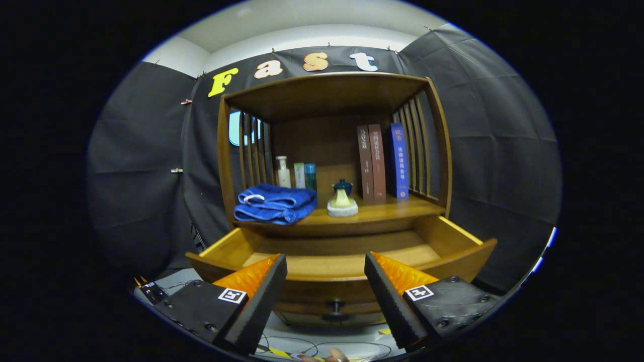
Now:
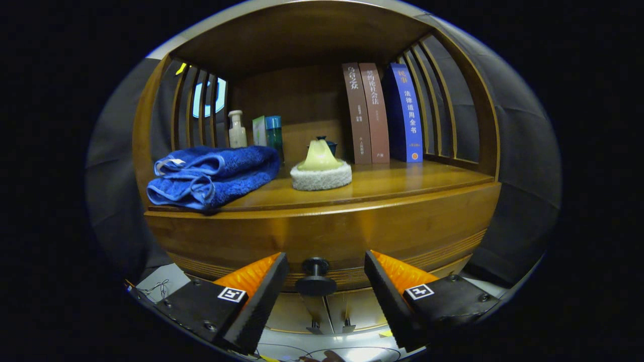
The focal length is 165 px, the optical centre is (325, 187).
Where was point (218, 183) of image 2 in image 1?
[295, 213]
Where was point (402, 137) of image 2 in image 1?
[394, 181]
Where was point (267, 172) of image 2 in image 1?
[311, 204]
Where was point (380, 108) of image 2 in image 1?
[380, 163]
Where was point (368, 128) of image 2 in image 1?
[372, 177]
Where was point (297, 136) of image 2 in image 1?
[324, 175]
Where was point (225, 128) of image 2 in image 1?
[270, 165]
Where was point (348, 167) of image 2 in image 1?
[356, 206]
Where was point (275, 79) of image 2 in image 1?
[307, 128]
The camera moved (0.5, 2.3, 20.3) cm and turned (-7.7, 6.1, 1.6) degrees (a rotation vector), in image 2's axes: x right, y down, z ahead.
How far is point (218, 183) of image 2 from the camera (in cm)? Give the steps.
Match in image 1: (295, 213)
Lens distortion: too large to triangulate
Depth ≈ 14.4 cm
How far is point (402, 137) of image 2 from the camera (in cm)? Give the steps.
Match in image 1: (394, 181)
Lens distortion: too large to triangulate
Depth ≈ 30.2 cm
